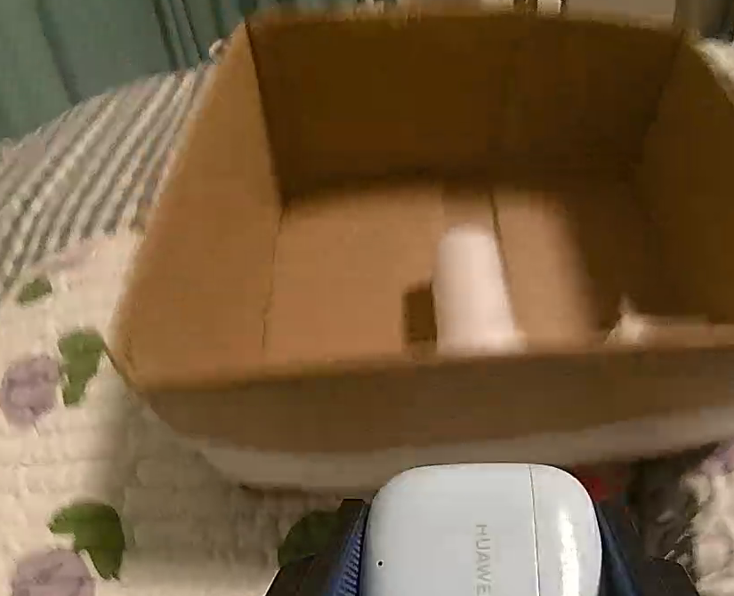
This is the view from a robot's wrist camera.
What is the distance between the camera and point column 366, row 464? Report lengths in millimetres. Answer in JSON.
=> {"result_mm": 171}
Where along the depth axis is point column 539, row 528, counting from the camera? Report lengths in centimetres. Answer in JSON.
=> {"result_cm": 9.4}
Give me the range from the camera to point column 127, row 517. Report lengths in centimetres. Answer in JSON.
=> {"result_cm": 20.7}
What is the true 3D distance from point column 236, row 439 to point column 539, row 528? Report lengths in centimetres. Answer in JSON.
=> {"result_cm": 9.3}
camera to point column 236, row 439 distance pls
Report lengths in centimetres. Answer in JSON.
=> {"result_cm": 15.4}
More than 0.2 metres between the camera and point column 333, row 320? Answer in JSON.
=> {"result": true}
